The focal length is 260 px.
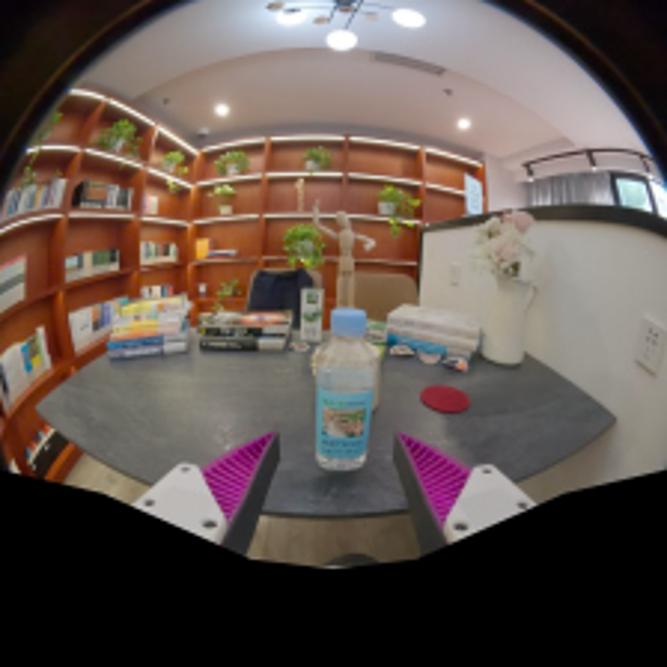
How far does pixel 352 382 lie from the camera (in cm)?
20.0

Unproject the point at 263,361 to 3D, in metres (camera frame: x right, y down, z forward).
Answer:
(-0.149, 0.062, 0.525)

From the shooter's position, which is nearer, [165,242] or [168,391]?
[168,391]

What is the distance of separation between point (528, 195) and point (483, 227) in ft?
9.34

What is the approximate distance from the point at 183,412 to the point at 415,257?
2.69 meters

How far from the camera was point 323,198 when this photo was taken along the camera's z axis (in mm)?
2420

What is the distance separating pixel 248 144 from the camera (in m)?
2.14

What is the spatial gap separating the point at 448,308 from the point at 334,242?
5.584 feet

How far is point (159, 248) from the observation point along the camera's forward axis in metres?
2.00

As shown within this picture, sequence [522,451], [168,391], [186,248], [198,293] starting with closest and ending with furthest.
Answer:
[522,451]
[168,391]
[186,248]
[198,293]

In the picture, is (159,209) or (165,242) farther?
(165,242)

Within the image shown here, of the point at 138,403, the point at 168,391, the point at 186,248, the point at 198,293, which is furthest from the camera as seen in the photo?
the point at 198,293

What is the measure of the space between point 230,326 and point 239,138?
2652 millimetres

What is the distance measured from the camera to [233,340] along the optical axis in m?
0.58

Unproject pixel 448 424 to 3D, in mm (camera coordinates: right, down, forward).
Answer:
(160, 130, 327)

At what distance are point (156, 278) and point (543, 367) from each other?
2.89 m

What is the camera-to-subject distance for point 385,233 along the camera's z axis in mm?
2538

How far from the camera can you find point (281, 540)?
78.2 cm

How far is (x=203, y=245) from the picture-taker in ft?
8.06

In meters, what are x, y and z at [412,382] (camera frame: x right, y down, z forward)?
(0.142, 0.093, 0.460)

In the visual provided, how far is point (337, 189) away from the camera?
239.5 cm

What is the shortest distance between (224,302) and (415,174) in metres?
2.52

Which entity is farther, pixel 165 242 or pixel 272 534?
pixel 165 242
